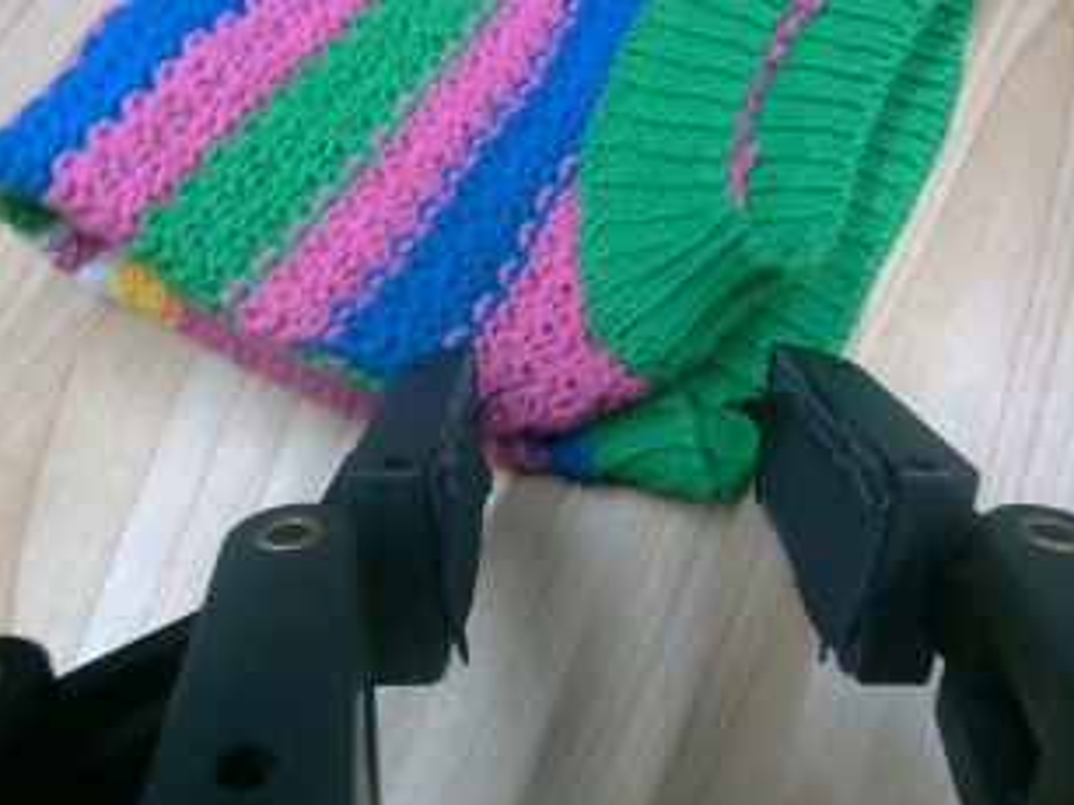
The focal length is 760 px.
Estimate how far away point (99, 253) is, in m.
0.12
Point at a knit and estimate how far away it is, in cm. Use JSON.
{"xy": [578, 183], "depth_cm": 11.4}
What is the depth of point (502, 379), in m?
0.10
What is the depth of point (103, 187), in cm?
10.4
